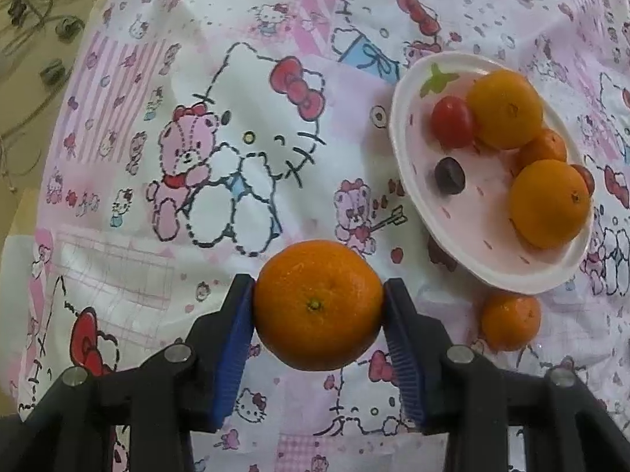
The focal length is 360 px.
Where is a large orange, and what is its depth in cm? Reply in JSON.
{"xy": [316, 293], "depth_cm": 10.3}
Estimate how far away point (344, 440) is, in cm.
16.2
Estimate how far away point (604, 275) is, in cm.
22.9
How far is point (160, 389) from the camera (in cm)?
6.2
